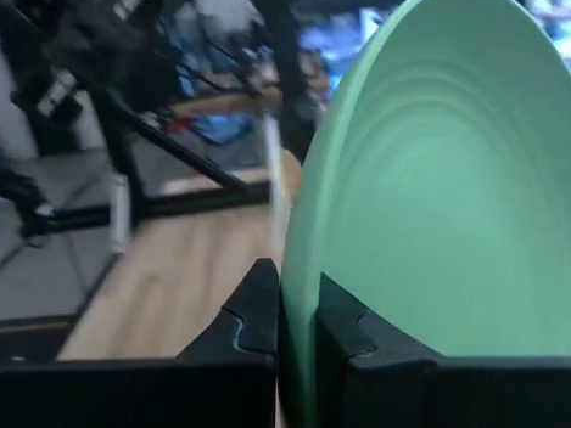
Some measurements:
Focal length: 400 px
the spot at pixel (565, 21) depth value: 289 cm
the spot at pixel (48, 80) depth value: 36 cm
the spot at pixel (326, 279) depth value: 9 cm
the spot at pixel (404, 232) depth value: 15 cm
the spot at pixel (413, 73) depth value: 15 cm
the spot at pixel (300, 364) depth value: 8 cm
